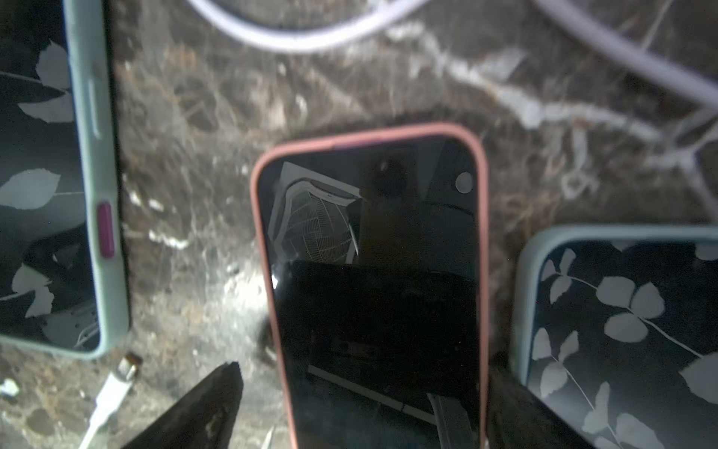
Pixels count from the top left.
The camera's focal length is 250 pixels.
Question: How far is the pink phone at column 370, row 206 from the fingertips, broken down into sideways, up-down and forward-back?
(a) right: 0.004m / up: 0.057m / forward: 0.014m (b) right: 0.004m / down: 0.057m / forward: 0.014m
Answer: (a) right: 0.004m / up: 0.057m / forward: 0.014m

